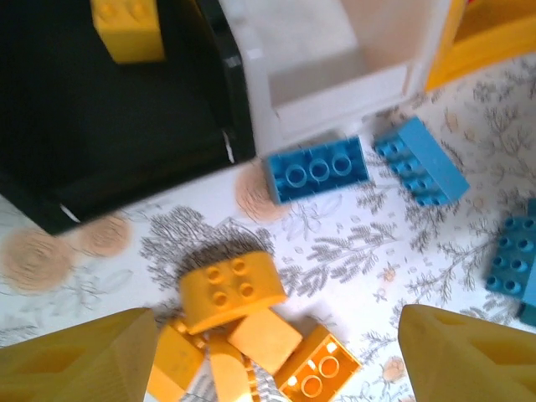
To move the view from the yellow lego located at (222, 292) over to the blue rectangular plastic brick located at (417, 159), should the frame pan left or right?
right
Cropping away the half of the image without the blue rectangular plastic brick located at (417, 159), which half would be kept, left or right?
right
